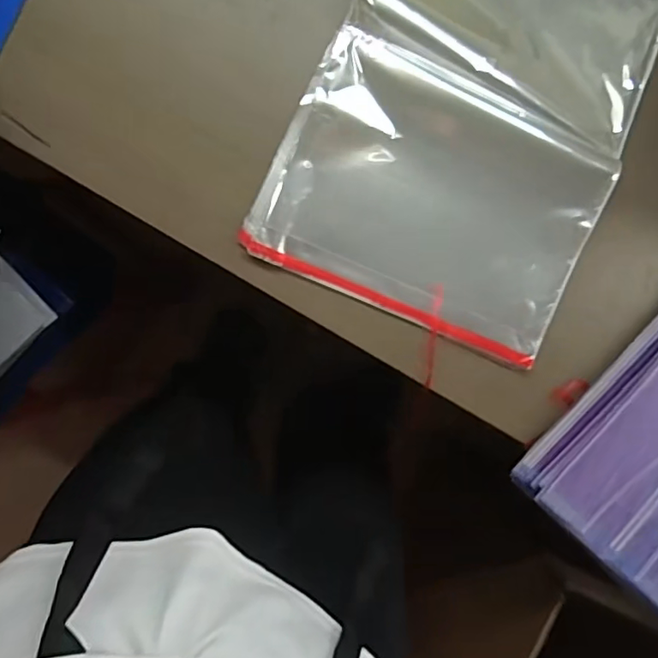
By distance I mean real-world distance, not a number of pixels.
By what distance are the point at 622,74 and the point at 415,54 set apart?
215mm

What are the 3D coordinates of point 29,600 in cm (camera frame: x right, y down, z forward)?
(-18.4, 16.5, 38.5)

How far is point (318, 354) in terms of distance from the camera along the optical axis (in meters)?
1.13

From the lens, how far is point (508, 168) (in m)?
0.51

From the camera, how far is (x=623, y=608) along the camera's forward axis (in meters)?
0.69

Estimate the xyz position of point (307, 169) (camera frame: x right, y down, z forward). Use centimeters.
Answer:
(-1.9, -15.2, 50.8)

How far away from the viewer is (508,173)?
0.51m

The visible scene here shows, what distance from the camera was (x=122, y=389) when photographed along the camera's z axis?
1237 mm

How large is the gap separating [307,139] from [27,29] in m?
0.27

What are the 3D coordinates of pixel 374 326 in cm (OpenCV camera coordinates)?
(4.7, -0.5, 53.9)

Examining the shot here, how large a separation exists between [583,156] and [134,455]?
49.7cm

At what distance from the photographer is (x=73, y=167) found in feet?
1.70

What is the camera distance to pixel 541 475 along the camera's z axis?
0.53 metres

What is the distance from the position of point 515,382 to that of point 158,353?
2.890 ft

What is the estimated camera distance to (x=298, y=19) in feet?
1.62

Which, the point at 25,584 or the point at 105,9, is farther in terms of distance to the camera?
the point at 105,9

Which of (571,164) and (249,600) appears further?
(571,164)

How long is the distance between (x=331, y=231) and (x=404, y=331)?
0.12m

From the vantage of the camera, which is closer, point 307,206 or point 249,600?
point 249,600

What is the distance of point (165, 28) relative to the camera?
0.51 meters

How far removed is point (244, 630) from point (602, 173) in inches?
18.73
